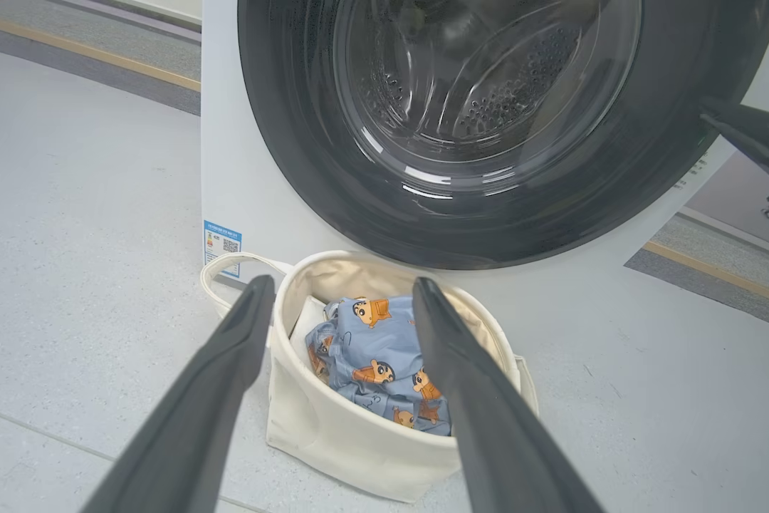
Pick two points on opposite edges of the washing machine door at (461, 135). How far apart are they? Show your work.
True size ~ 46.7 cm
Edge pixels: (262, 135), (715, 135)
Apparent size = 715 - 262 = 453 px
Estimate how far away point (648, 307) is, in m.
0.98
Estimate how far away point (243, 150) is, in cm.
47.8
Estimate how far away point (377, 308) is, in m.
0.48
